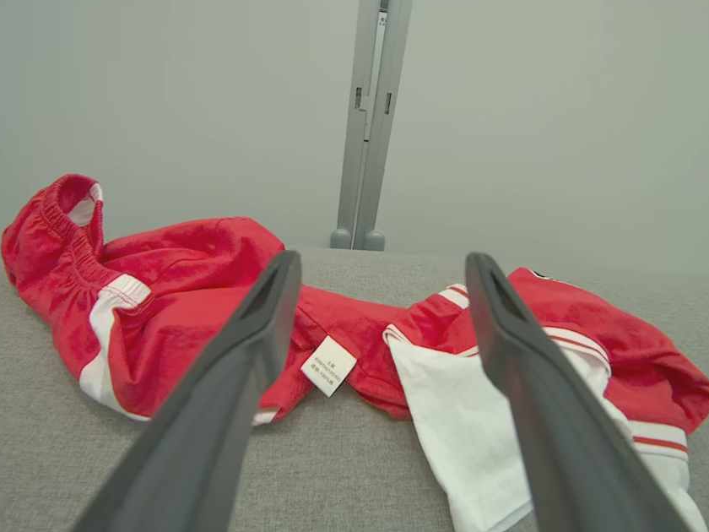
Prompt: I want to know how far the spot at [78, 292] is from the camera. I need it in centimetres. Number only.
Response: 27

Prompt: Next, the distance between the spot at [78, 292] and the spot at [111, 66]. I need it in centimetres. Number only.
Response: 51

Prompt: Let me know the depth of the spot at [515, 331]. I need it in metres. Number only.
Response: 0.08

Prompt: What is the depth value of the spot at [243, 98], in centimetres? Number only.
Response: 66

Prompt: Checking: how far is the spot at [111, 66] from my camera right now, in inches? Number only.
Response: 24

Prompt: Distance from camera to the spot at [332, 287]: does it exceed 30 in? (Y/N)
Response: N

